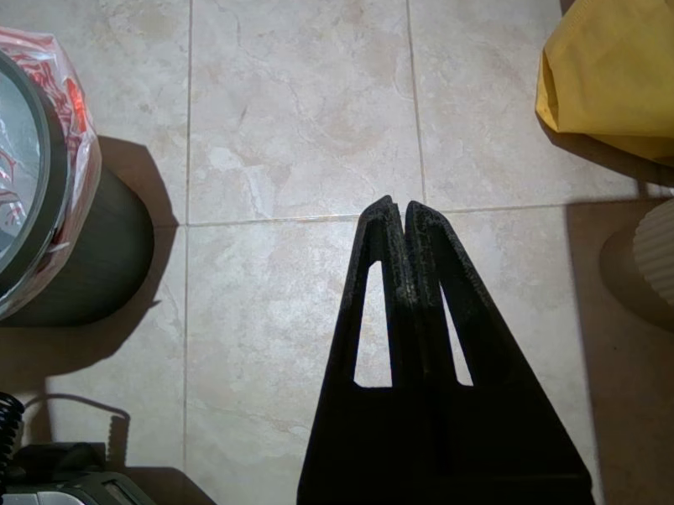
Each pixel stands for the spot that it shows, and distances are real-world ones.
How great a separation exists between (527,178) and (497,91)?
0.125m

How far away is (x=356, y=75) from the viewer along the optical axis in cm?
72.3

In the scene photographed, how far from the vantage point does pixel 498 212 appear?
0.685 meters

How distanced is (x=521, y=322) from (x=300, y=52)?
45.9 centimetres

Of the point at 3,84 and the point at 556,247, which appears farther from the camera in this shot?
the point at 556,247

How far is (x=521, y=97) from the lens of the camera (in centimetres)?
70.8

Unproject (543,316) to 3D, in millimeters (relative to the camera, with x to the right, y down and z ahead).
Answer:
(255, 79, 660)

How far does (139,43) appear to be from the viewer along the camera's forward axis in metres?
0.746

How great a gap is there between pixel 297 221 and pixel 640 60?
42.3 centimetres

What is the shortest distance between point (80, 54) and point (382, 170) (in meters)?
0.445

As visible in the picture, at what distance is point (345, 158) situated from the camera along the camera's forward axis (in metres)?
0.705

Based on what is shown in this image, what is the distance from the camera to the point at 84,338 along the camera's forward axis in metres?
0.675

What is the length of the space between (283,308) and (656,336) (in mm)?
461

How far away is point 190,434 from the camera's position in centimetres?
65.1

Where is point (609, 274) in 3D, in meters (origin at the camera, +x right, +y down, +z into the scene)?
(0.332, 0.027, 0.644)

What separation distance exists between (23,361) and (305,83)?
1.621ft

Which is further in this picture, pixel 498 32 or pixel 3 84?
pixel 498 32

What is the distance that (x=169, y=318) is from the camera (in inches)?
26.67

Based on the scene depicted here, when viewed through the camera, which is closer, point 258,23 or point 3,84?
point 3,84

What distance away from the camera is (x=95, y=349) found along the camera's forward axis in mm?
673

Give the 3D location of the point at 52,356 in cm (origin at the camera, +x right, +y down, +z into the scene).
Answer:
(-34.5, 12.7, 67.2)
